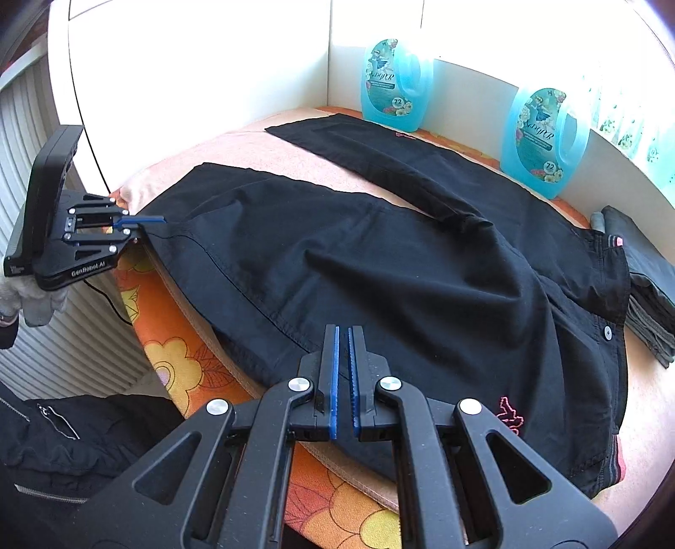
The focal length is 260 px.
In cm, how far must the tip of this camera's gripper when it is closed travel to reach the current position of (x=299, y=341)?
5.3

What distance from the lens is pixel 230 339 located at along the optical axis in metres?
0.165

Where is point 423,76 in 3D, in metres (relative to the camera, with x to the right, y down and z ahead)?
(0.179, -0.409, 0.413)

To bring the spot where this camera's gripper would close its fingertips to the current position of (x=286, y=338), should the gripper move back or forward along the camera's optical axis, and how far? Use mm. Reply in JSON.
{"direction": "forward", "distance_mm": 45}

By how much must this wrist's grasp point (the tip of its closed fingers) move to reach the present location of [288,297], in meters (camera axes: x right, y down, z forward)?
(-0.038, -0.017, 0.066)

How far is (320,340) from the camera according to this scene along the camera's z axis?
17.4cm

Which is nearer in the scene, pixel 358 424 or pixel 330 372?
pixel 358 424

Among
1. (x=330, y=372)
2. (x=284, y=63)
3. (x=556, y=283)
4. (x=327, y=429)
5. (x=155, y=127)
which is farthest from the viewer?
(x=284, y=63)

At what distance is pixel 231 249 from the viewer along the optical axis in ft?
0.728

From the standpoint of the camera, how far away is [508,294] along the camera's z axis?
0.173 meters

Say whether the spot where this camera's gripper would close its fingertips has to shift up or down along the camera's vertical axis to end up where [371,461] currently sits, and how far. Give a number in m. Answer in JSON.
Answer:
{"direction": "down", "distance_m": 0.070}

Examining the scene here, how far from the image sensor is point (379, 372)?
86 millimetres

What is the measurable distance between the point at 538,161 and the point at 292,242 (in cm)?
45.6

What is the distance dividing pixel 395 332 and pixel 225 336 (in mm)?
119

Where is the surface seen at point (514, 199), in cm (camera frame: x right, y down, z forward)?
(26.2, -10.8, 31.6)

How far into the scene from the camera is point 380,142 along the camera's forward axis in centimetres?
40.2

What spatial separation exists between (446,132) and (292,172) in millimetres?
408

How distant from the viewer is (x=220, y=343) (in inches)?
6.58

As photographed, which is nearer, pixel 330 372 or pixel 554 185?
pixel 330 372

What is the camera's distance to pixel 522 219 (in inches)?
11.19

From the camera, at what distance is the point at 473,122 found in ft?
1.472

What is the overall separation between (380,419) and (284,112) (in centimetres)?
61.1

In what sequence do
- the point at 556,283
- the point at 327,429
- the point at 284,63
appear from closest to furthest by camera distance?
the point at 327,429
the point at 556,283
the point at 284,63

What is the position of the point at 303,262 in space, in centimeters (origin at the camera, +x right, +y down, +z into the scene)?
(-3.0, -0.9, 21.9)

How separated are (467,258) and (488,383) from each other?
11.5cm

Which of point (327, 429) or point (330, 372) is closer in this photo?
point (327, 429)

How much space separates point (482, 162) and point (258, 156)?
0.421 metres
